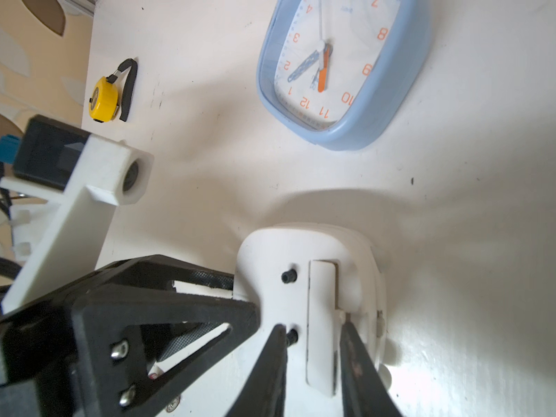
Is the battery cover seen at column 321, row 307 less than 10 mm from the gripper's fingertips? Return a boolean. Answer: False
